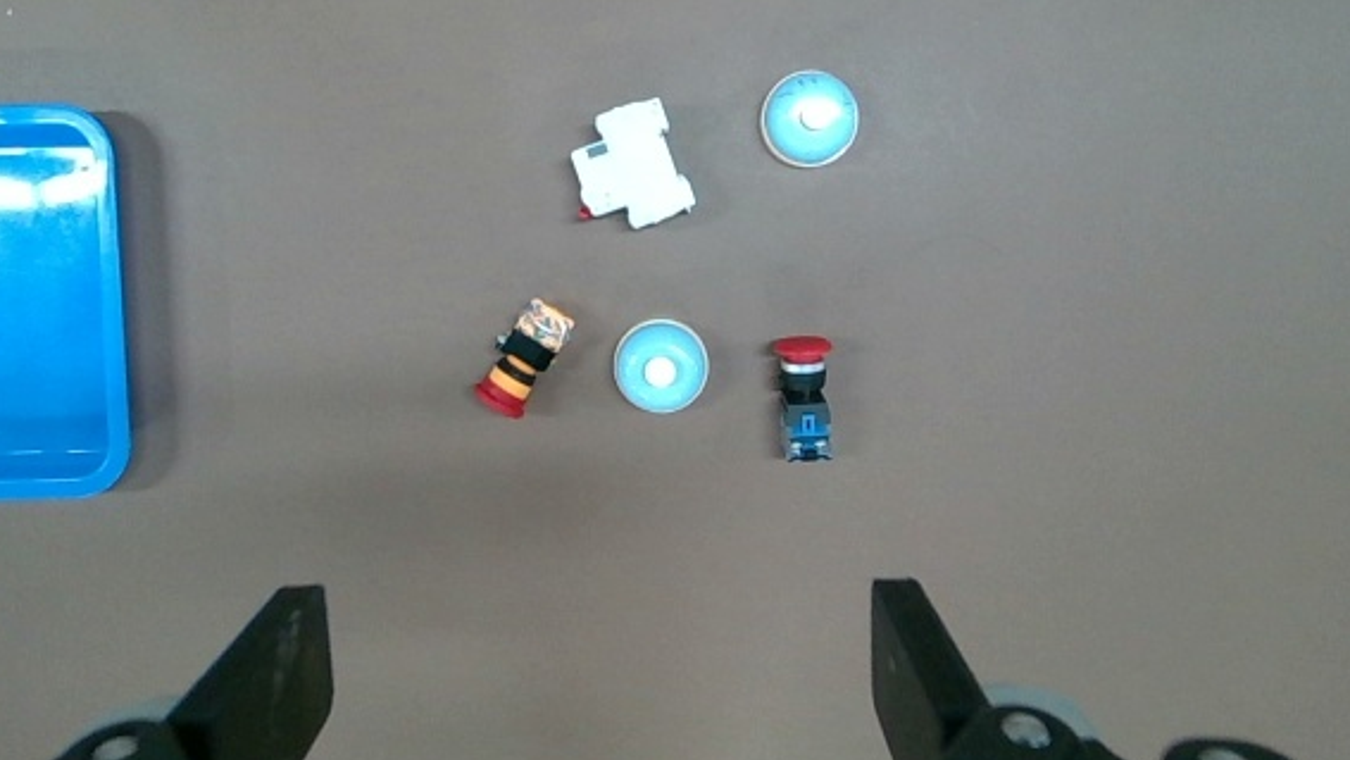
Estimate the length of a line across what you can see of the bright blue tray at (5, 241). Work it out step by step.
Physical span: about 26.0 cm
Opposite edges: (11, 108), (11, 496)
Span in the image = 496 - 108 = 388 px
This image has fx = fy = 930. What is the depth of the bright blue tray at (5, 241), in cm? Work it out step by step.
Depth = focal length * physical span / span in the image = 930 * 26.0 / 388 = 62.3 cm
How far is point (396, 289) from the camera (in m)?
0.635
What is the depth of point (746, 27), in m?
0.622
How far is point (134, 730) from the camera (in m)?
0.109
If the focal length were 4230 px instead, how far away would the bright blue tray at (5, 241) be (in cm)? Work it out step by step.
Depth = focal length * physical span / span in the image = 4230 * 26.0 / 388 = 283.5 cm
